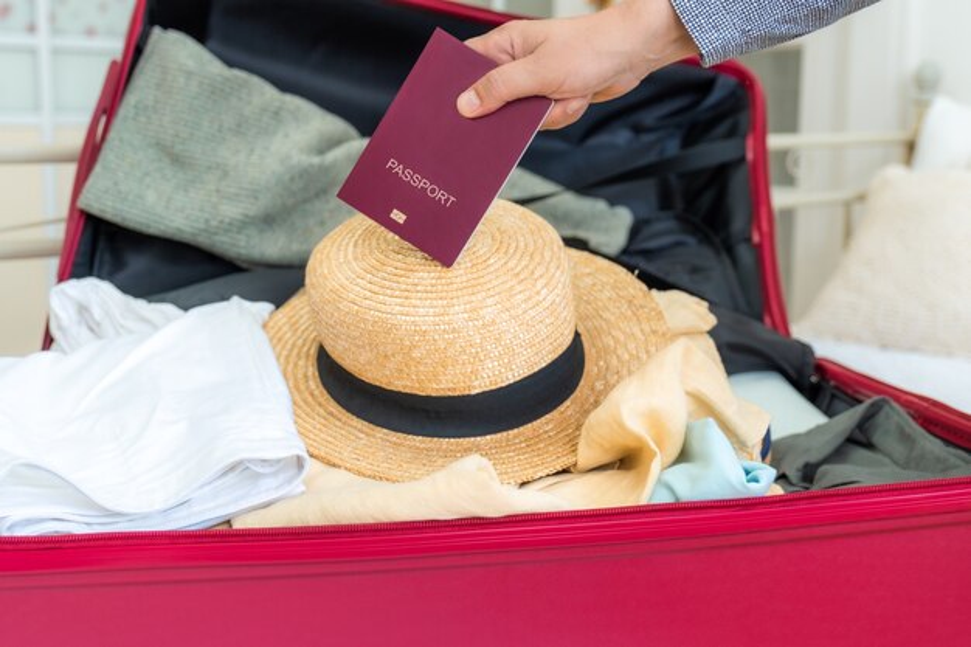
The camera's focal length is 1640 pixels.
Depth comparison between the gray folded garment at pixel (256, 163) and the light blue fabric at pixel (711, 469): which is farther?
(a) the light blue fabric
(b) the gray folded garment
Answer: b
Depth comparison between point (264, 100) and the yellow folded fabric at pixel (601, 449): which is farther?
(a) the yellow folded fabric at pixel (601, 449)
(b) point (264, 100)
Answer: b
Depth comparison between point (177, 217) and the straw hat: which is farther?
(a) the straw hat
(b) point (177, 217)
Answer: b
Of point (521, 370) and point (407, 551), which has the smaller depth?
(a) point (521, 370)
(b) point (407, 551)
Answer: b
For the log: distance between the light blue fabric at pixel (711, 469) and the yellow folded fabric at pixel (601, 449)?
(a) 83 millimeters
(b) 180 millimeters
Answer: a
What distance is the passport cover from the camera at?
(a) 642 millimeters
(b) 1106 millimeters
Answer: b
